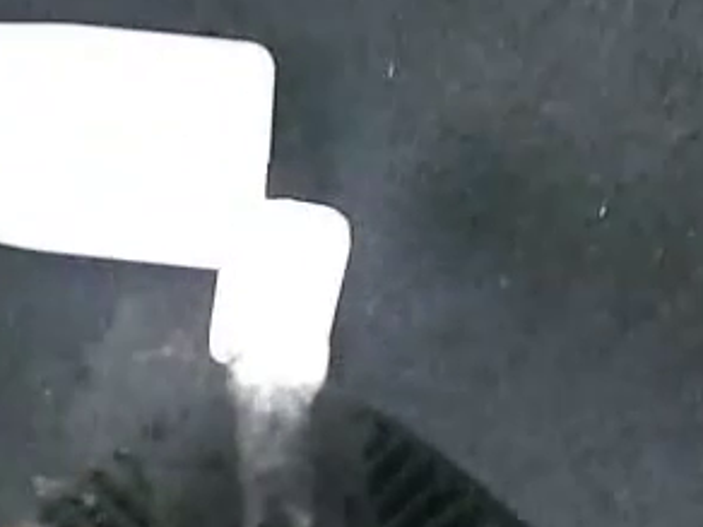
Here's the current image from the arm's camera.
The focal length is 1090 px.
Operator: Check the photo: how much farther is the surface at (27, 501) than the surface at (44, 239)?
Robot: 1.4 inches
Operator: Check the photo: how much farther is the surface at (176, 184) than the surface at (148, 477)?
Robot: 1.8 inches
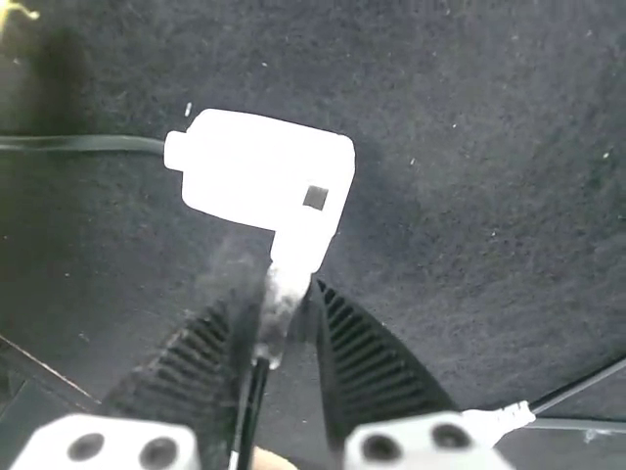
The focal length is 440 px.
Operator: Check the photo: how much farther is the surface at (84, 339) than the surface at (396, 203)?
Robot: 2.2 inches
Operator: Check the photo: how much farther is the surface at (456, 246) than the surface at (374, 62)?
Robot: 1.4 inches
